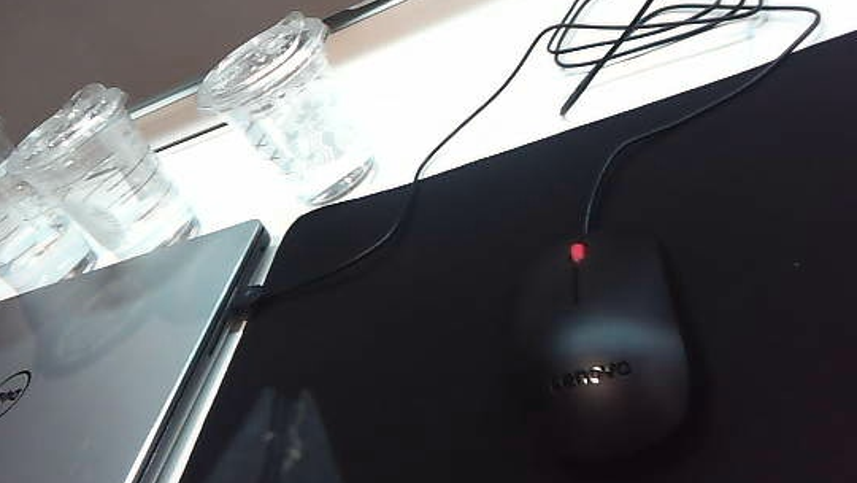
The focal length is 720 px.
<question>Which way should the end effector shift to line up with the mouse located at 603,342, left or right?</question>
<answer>The mouse located at 603,342? right.</answer>
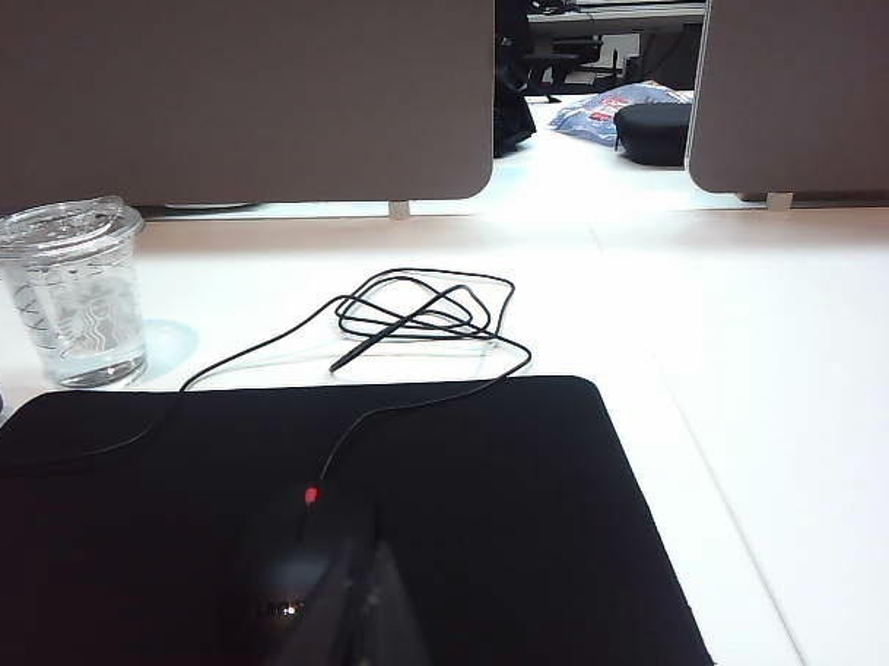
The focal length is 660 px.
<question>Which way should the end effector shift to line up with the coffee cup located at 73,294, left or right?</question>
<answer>The coffee cup located at 73,294? left.</answer>
